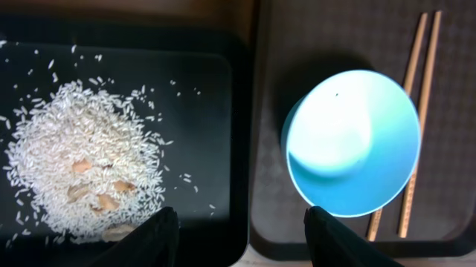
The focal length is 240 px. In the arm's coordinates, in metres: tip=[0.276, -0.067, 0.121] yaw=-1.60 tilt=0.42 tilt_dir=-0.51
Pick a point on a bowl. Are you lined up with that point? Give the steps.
Bowl: at (351, 133)
Spot straight below the gripper: (210, 158)
Offset right in the image ≈ 0.139 m
Offset up in the image ≈ 0.022 m
Image right, in the arm's axes = (cos(yaw), sin(yaw)) = (cos(-1.60), sin(-1.60)) = (-0.029, -1.000)
Image up, in the arm's axes = (-sin(yaw), cos(yaw)) = (1.000, -0.029)
Move = offset right × image right + offset up × image up = 0.139 × (-0.029, -1.000) + 0.022 × (1.000, -0.029) = (0.018, -0.140) m
Target = tip + move = (0.276, -0.067) + (0.018, -0.140) = (0.294, -0.207) m
Length of the move = √(0.018² + (-0.140)²) = 0.141 m
Lined up (within 0.02 m)? 0.141 ≥ 0.02, so no
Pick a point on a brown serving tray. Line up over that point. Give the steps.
Brown serving tray: at (324, 37)
Spot straight below the gripper: (210, 158)
Offset right in the image ≈ 0.107 m
Offset up in the image ≈ 0.113 m
Image right, in the arm's axes = (cos(yaw), sin(yaw)) = (cos(-1.60), sin(-1.60)) = (-0.029, -1.000)
Image up, in the arm's axes = (-sin(yaw), cos(yaw)) = (1.000, -0.029)
Move = offset right × image right + offset up × image up = 0.107 × (-0.029, -1.000) + 0.113 × (1.000, -0.029) = (0.110, -0.110) m
Target = tip + move = (0.276, -0.067) + (0.110, -0.110) = (0.386, -0.177) m
Length of the move = √(0.110² + (-0.110)²) = 0.156 m
Lined up to begin with (within 0.02 m)? 0.156 ≥ 0.02, so no
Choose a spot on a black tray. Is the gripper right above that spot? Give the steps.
Black tray: at (198, 58)
Spot straight below the gripper: (210, 158)
Offset right in the image ≈ -0.011 m
Offset up in the image ≈ 0.088 m
Image right, in the arm's axes = (cos(yaw), sin(yaw)) = (cos(-1.60), sin(-1.60)) = (-0.029, -1.000)
Image up, in the arm's axes = (-sin(yaw), cos(yaw)) = (1.000, -0.029)
Move = offset right × image right + offset up × image up = -0.011 × (-0.029, -1.000) + 0.088 × (1.000, -0.029) = (0.088, 0.008) m
Target = tip + move = (0.276, -0.067) + (0.088, 0.008) = (0.364, -0.059) m
Length of the move = √(0.088² + 0.008²) = 0.088 m
Lined up (within 0.02 m)? 0.088 ≥ 0.02, so no
